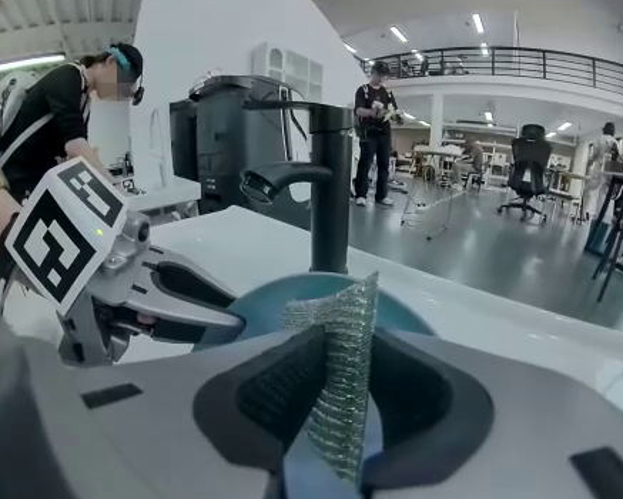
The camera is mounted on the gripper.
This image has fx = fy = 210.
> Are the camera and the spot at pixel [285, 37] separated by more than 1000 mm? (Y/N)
Y
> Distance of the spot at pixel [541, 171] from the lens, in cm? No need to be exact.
147
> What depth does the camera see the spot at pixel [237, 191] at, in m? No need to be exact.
1.16
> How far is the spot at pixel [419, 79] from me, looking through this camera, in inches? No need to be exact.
150
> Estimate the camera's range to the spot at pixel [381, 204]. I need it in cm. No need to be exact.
241
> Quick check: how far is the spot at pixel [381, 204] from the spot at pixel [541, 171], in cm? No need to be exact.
199
